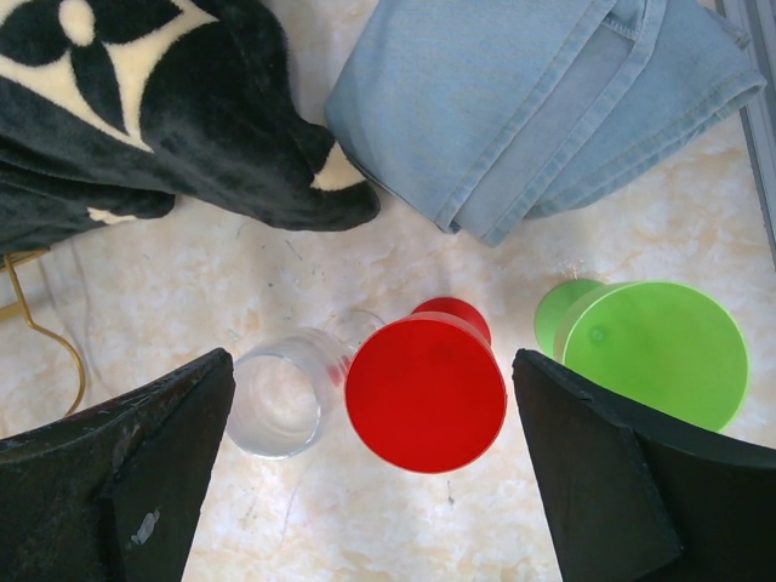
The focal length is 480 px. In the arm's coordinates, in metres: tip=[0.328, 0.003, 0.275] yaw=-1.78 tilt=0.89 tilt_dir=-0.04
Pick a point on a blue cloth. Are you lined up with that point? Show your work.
Blue cloth: at (494, 112)
Going straight down, the gripper lands at: (416, 335)
Error right in the image ~ 0.041 m
Error up in the image ~ 0.157 m
Image right, in the arm's axes = (cos(yaw), sin(yaw)) = (cos(-1.78), sin(-1.78)) = (-0.208, -0.978)
Image up, in the arm's axes = (-sin(yaw), cos(yaw)) = (0.978, -0.208)
Move = error right * image right + error up * image up = 0.041 * (-0.208, -0.978) + 0.157 * (0.978, -0.208) = (0.145, -0.073) m
New position = tip + move = (0.328, 0.003) + (0.145, -0.073) = (0.473, -0.070) m
Distance to move = sqrt(0.145**2 + (-0.073)**2) = 0.162 m
Lined up (within 0.02 m)? 0.162 >= 0.02, so no
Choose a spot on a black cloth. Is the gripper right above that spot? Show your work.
Black cloth: at (138, 103)
Going straight down, the gripper lands at: (416, 335)
Error right in the image ~ -0.173 m
Error up in the image ~ 0.136 m
Image right, in the arm's axes = (cos(yaw), sin(yaw)) = (cos(-1.78), sin(-1.78)) = (-0.208, -0.978)
Image up, in the arm's axes = (-sin(yaw), cos(yaw)) = (0.978, -0.208)
Move = error right * image right + error up * image up = -0.173 * (-0.208, -0.978) + 0.136 * (0.978, -0.208) = (0.169, 0.141) m
New position = tip + move = (0.328, 0.003) + (0.169, 0.141) = (0.497, 0.144) m
Distance to move = sqrt(0.169**2 + 0.141**2) = 0.220 m
Lined up (within 0.02 m)? 0.220 >= 0.02, so no
